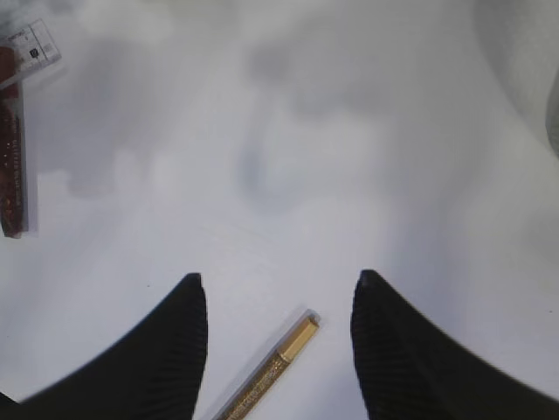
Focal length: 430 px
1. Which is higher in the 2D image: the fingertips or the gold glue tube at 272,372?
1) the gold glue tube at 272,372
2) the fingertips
2
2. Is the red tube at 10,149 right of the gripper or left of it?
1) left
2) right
1
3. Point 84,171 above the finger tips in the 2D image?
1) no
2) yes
2
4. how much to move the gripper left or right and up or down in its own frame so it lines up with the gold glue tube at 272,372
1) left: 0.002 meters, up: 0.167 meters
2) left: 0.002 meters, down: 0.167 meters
2
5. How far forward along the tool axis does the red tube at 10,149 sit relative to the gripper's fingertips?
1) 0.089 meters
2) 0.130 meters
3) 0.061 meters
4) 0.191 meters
4
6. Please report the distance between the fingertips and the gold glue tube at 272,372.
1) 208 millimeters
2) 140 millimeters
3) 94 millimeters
1
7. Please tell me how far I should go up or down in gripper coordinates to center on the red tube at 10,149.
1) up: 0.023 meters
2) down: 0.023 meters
2
